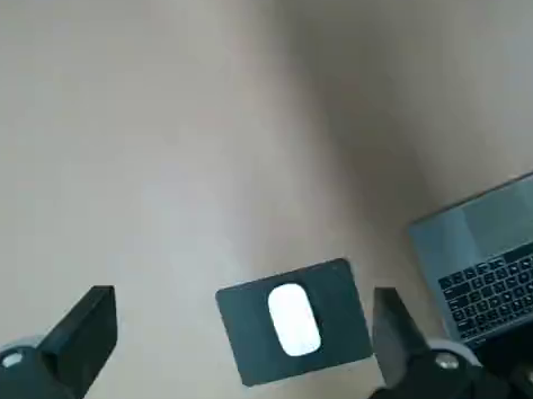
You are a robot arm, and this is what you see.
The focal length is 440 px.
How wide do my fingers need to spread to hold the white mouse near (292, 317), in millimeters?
About 60 millimeters.
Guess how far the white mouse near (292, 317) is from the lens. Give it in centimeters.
It's roughly 65 centimeters from the lens.
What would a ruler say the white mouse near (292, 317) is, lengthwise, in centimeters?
close to 11 centimeters
